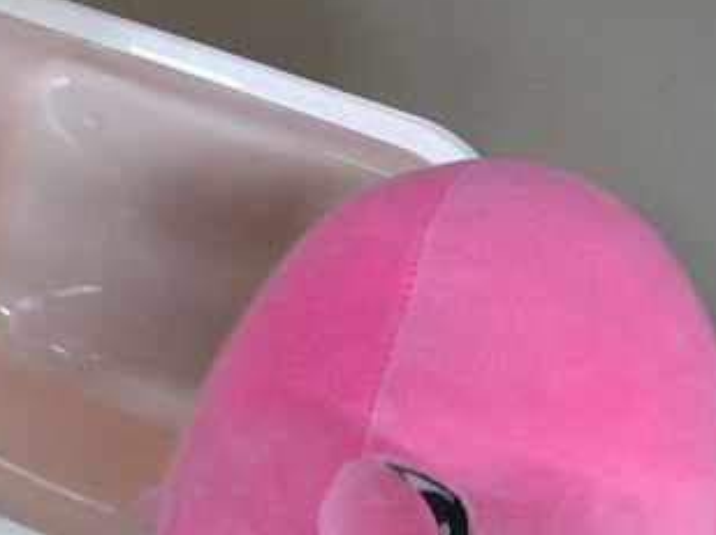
Query: Estimate the distance from the camera to the spot at (385, 503). Reply in plain English.
Result: The spot at (385, 503) lies at roughly 14.5cm from the camera.
Query: How far is the pink toy near (513, 394) from me, looking through this camera? Reply in plain English.
Result: The pink toy near (513, 394) appears at a camera distance of 18.3cm.
Query: How far is the spot at (617, 126) from where the picture was taken? Reply in plain English.
Result: The camera sees the spot at (617, 126) at a depth of 46.7cm.
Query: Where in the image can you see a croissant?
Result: The camera can't see the croissant from here.
